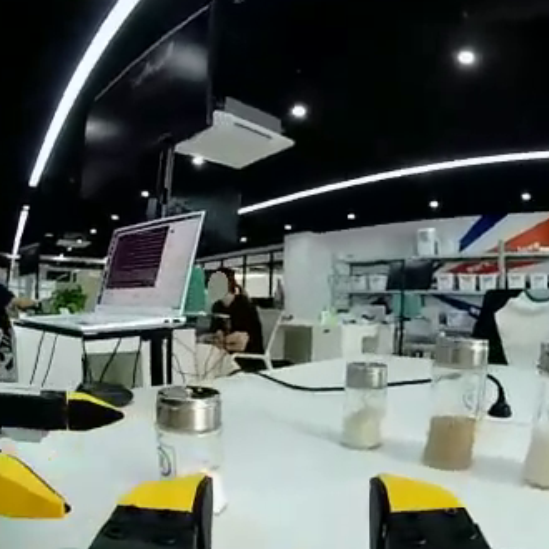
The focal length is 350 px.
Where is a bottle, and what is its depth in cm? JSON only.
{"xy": [366, 378], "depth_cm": 34.3}
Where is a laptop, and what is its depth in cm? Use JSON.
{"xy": [152, 253], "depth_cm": 78.1}
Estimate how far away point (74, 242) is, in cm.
545.1
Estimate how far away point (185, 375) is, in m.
2.239
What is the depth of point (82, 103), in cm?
261.9
